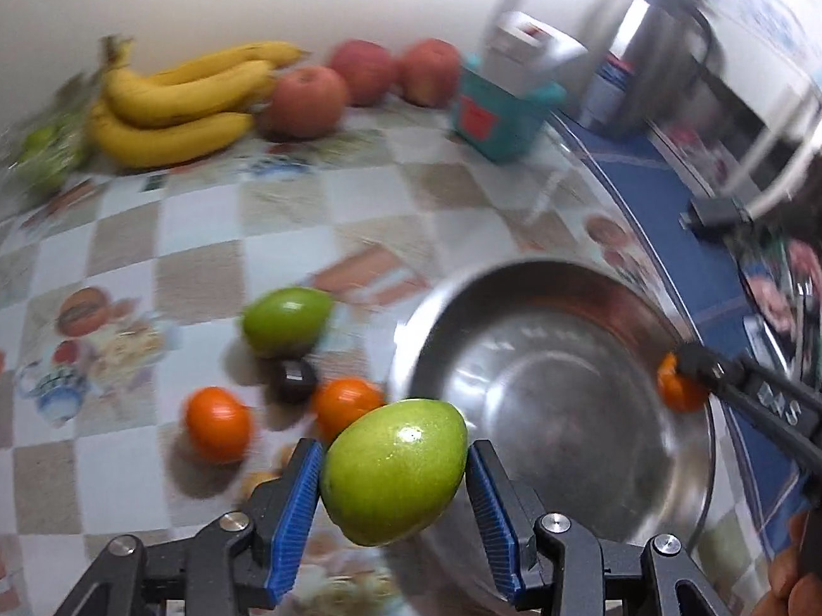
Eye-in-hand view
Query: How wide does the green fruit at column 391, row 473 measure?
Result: 4 cm
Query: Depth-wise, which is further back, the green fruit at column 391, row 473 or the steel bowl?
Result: the steel bowl
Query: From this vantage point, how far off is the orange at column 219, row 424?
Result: 17 cm
